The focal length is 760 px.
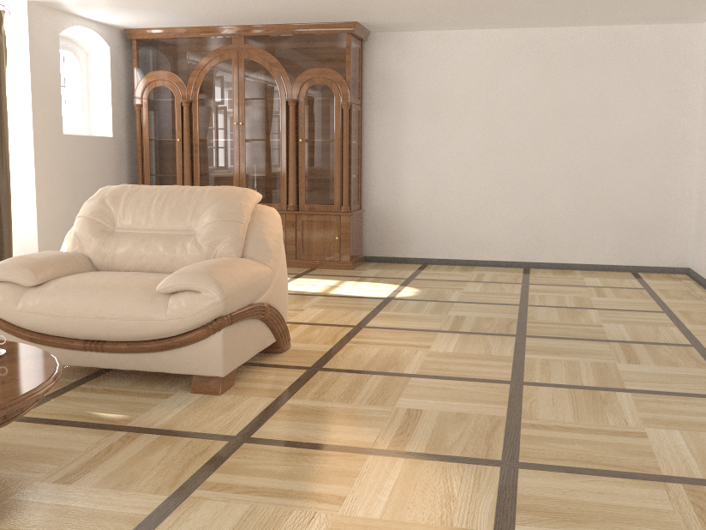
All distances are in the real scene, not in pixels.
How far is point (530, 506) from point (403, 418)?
868 millimetres

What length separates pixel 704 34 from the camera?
22.2ft

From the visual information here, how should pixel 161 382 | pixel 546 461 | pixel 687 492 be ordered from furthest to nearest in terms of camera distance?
pixel 161 382 > pixel 546 461 > pixel 687 492

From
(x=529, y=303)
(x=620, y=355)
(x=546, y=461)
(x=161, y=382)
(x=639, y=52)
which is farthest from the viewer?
(x=639, y=52)

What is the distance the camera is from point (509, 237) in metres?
7.46

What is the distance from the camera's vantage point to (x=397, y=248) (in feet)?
25.4

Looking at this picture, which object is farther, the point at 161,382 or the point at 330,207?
the point at 330,207

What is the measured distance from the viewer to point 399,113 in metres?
7.56

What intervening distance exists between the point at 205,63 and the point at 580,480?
5.95 m

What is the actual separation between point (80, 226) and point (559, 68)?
4.88 meters

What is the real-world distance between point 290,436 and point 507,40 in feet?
17.8

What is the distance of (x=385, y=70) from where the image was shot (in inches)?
296

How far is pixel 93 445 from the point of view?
2.81 metres

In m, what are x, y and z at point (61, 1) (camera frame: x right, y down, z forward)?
(-2.37, -2.14, 6.17)

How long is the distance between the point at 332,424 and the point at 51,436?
106 cm

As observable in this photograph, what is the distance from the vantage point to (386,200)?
7.70m

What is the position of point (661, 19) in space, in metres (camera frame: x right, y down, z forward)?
(2.73, -2.17, 6.65)

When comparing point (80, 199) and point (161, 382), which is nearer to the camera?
point (161, 382)

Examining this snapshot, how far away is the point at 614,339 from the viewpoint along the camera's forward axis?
14.8 feet

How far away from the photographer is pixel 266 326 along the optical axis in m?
3.92

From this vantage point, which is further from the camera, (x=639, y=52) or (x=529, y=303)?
(x=639, y=52)

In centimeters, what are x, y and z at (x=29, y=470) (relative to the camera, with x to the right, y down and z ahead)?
(-109, 69, 259)

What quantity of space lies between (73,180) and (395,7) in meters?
3.23
